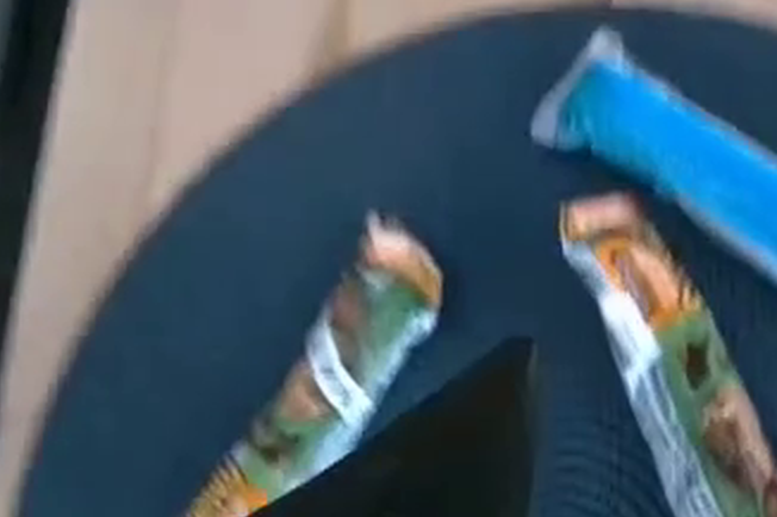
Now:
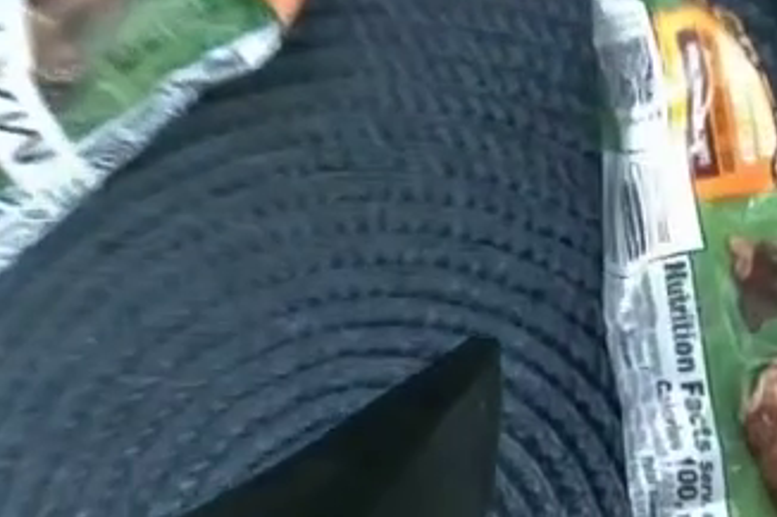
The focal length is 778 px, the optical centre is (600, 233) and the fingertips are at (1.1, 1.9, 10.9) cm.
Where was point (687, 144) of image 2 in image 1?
[635, 305]
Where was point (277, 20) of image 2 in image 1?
[434, 305]
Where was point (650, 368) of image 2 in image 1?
[652, 423]
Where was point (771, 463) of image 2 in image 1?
[723, 455]
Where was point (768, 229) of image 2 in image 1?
[690, 333]
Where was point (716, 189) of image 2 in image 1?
[658, 321]
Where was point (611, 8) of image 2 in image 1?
[572, 257]
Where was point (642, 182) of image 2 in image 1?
[618, 332]
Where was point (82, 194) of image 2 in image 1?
[369, 414]
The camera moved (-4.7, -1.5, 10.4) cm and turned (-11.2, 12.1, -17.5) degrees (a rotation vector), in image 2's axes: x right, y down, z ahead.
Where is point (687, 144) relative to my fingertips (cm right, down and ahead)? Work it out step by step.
In image 1: (635, 305)
Lens distortion: small
Corrected for the turn = (635, 305) rotated by (11.2, -12.1, 17.5) degrees = (471, 136)
Disparity in x = 471 − 687 = -216 px
Pixels from centre = 471 − 600 = -129 px
Depth = (focal length × move right − pixels from centre × move ahead) / disparity = (778 × (-4.7) − (-129) × 10.4) / (-216) = (-3656.6 − (-1341.6)) / (-216) = -2315 / (-216) = 10.7 cm
Right of the camera = (x − centre x) × depth / focal length = (687 − 600) × 10.7 / 778 = 1.2 cm
Down from the camera = (y − centre y) × depth / focal length = (144 − 233) × 10.7 / 778 = -1.2 cm
Offset = (right, down, depth) − fingertips = (1.2, -1.2, 10.7) − (1.1, 1.9, 10.9) = (0.1, -3.1, -0.2) cm
Is that point where the fingertips would close? no
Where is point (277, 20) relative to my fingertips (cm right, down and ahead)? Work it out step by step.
In image 1: (434, 305)
Lens distortion: small
Corrected for the turn = (434, 305) rotated by (11.2, -12.1, 17.5) degrees = (260, 70)
Disparity in y = 70 − 20 = 50 px
Pixels from centre = 70 − 233 = -163 px
Depth = (focal length × move down − pixels from centre × move ahead) / disparity = (778 × (-1.5) − (-163) × 10.4) / 50 = (-1167 − (-1695.2)) / 50 = 528.2 / 50 = 10.6 cm
Right of the camera = (x − centre x) × depth / focal length = (277 − 600) × 10.6 / 778 = -4.4 cm
Down from the camera = (y − centre y) × depth / focal length = (20 − 233) × 10.6 / 778 = -2.9 cm
Offset = (right, down, depth) − fingertips = (-4.4, -2.9, 10.6) − (1.1, 1.9, 10.9) = (-5.5, -4.8, -0.3) cm
Is that point where the fingertips would close? no
